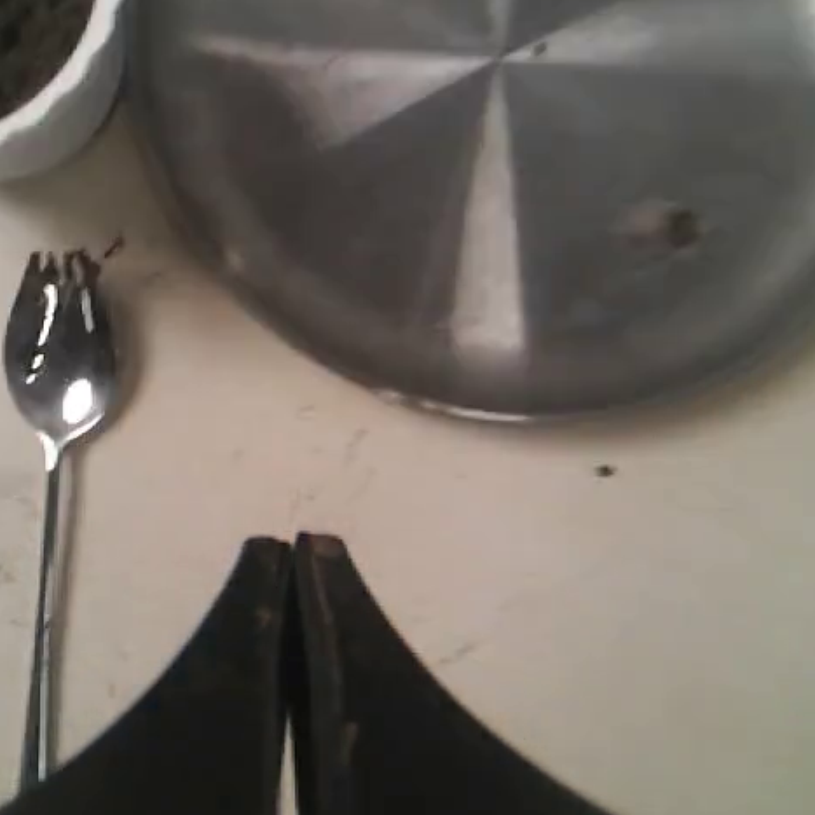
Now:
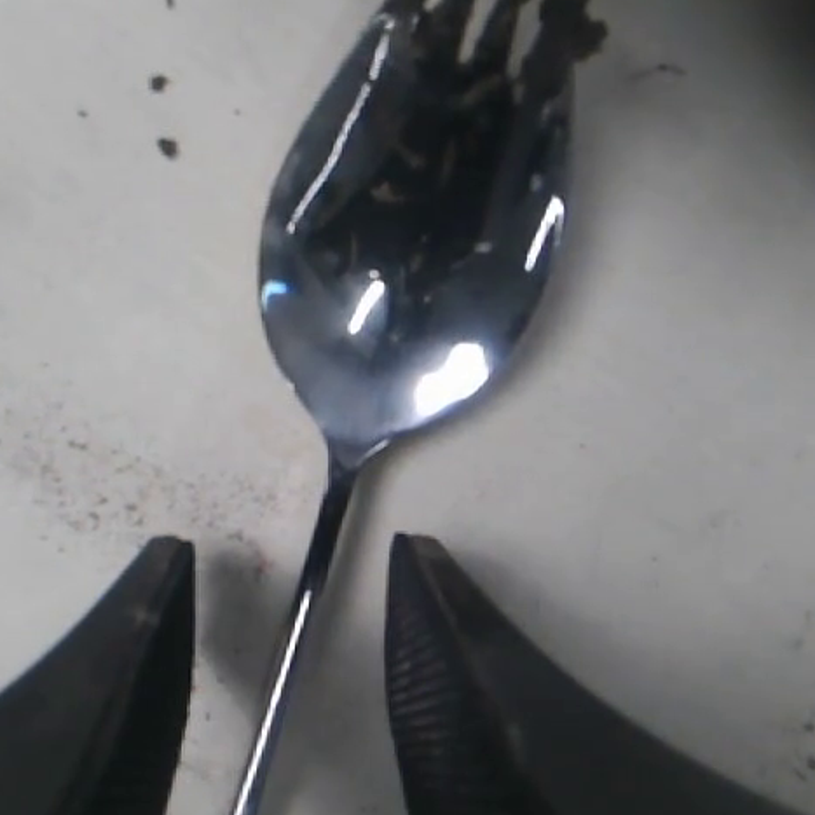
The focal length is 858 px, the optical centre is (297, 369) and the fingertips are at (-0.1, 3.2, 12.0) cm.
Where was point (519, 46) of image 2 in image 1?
[78, 275]
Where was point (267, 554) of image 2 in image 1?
[36, 505]
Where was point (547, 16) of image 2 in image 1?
[85, 264]
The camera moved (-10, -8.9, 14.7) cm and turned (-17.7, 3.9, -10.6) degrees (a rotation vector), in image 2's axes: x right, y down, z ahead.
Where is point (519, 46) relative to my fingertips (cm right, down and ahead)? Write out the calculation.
Same point in image 1: (78, 275)
Lens distortion: small
With the camera's turn undone = (78, 275) rotated by (17.7, -3.9, 10.6) degrees = (40, -67)
Shift in x = 40 - 519 = -479 px
Pixels from centre = 40 - 297 = -257 px
Depth = (focal length * move right - pixels from centre * move ahead) / shift = (858 * (-10) - (-257) * 14.7) / (-479) = (-8580 - (-3777.9)) / (-479) = -4802.1 / (-479) = 10.0 cm
Right of the camera = (x - centre x) * depth / focal length = (519 - 297) * 10.0 / 858 = 2.6 cm
Down from the camera = (y - centre y) * depth / focal length = (46 - 369) * 10.0 / 858 = -3.8 cm
Offset = (right, down, depth) - fingertips = (2.6, -3.8, 10.0) - (-0.1, 3.2, 12.0) = (2.7, -7.0, -2.0) cm
Would closing now pinch that exact spot? no
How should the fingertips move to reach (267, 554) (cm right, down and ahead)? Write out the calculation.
Same point in image 1: (36, 505)
Lens distortion: small
With the camera's turn undone = (36, 505) rotated by (17.7, -3.9, 10.6) degrees = (-28, 181)
Shift in y = 181 - 554 = -373 px
Pixels from centre = 181 - 369 = -188 px
Depth = (focal length * move down - pixels from centre * move ahead) / shift = (858 * (-8.9) - (-188) * 14.7) / (-373) = (-7636.2 - (-2763.6)) / (-373) = -4872.6 / (-373) = 13.1 cm
Right of the camera = (x - centre x) * depth / focal length = (267 - 297) * 13.1 / 858 = -0.5 cm
Down from the camera = (y - centre y) * depth / focal length = (554 - 369) * 13.1 / 858 = 2.8 cm
Offset = (right, down, depth) - fingertips = (-0.5, 2.8, 13.1) - (-0.1, 3.2, 12.0) = (-0.4, -0.4, 1.1) cm
Would closing now pinch that exact spot? maybe
